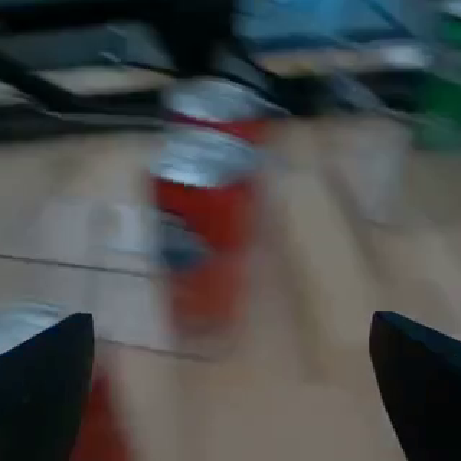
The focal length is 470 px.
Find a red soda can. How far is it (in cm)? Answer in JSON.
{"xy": [203, 170], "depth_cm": 25.1}
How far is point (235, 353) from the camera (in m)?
0.317
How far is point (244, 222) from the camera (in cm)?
26.1
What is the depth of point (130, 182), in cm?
47.2
